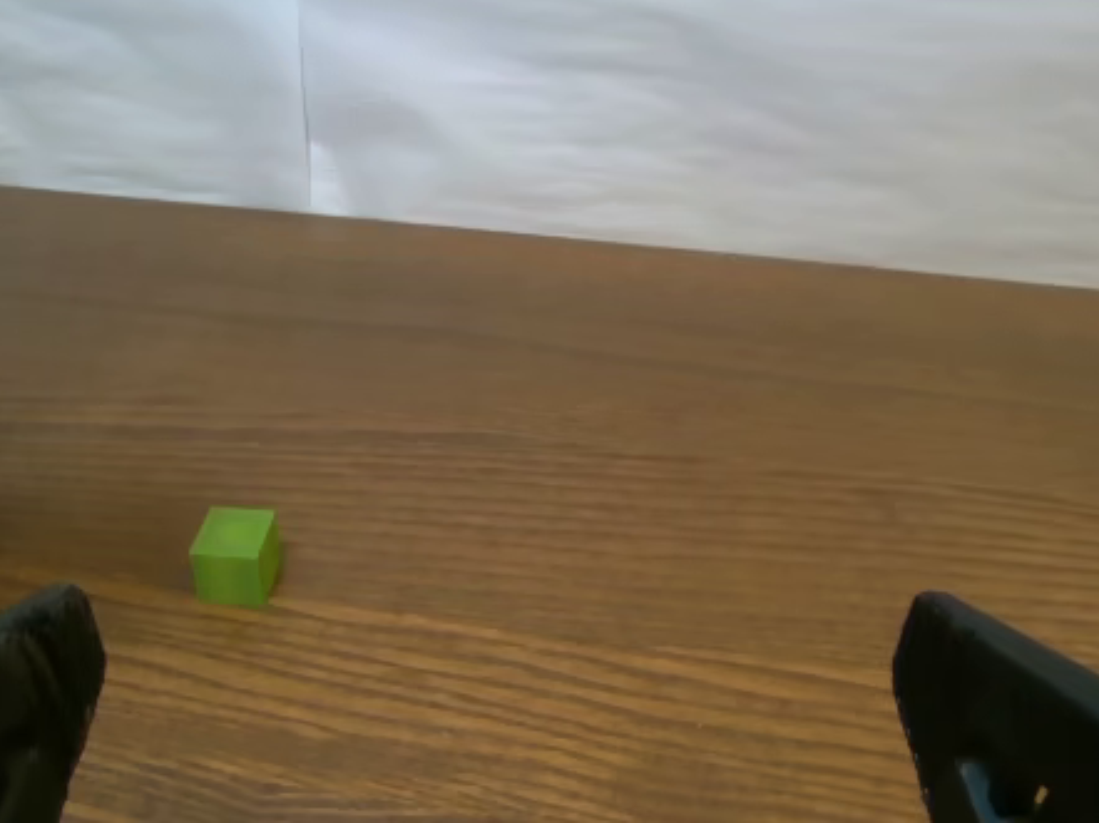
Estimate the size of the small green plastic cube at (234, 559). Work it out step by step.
True span ≈ 3.7 cm
Opposite edges: (234, 508), (234, 602)
Span in the image = 602 - 508 = 94 px
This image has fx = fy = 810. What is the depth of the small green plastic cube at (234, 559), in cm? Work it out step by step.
Depth = focal length × true span / span in the image = 810 × 3.7 / 94 = 31.9 cm
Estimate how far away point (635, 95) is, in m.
0.569
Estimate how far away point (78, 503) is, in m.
0.360
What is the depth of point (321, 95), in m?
0.597
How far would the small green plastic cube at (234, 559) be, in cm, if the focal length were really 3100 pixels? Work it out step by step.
Depth = focal length × true span / span in the image = 3100 × 3.7 / 94 = 122.0 cm
